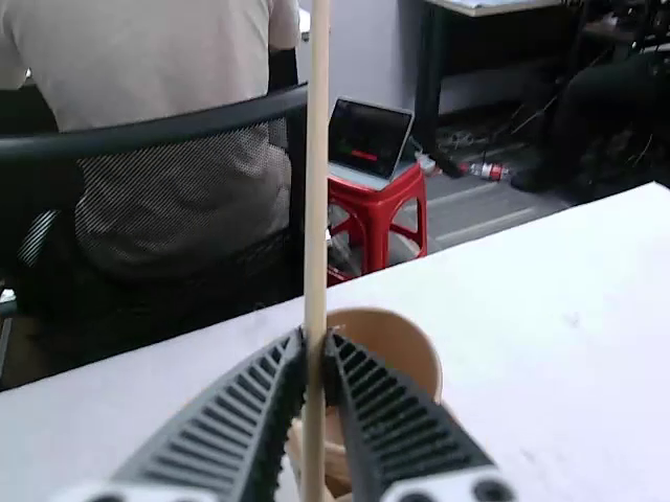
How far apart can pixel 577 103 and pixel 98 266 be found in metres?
1.604

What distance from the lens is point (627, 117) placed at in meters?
1.549

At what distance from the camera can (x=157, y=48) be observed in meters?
0.534

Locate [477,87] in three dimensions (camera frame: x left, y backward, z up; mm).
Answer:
(-700, -2206, 740)

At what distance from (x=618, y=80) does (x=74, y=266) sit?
1.634 metres

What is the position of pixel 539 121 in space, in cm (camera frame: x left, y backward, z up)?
(-94.8, -212.6, 55.9)

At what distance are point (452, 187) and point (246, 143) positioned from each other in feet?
4.953

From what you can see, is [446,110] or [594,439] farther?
[446,110]

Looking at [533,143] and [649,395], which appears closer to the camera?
[649,395]

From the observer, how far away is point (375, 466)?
8.7 centimetres

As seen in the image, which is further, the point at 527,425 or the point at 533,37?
the point at 533,37

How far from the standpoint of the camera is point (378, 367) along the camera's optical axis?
113 millimetres

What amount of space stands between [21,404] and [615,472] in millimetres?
478

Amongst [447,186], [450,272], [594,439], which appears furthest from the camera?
[447,186]

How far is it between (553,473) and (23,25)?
2.098 feet

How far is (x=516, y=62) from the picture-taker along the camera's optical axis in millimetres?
2168

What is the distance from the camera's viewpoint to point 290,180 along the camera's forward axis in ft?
2.108

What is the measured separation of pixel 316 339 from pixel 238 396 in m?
0.034

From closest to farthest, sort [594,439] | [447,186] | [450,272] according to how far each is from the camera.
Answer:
1. [594,439]
2. [450,272]
3. [447,186]

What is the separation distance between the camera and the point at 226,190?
23.80 inches

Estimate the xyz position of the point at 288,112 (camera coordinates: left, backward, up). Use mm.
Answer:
(43, -538, 153)

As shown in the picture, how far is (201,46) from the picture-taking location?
55.4 cm

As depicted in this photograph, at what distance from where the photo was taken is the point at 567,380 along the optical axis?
0.380 metres
